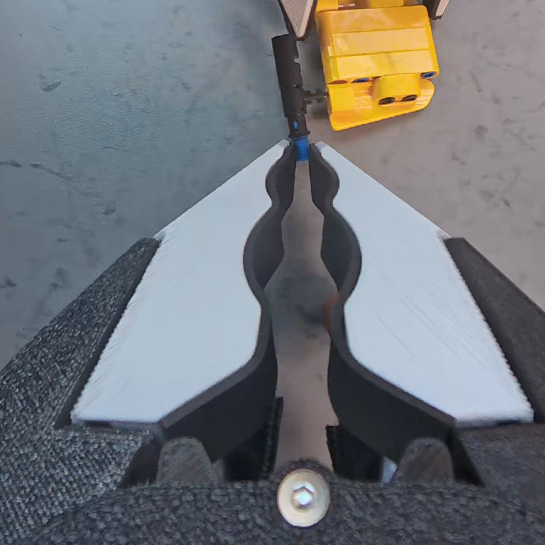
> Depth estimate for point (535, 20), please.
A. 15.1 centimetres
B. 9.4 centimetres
A
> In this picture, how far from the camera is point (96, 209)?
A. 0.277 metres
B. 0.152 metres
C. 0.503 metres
B
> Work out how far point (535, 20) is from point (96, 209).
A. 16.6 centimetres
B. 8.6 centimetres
A
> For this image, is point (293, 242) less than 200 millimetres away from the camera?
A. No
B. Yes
B
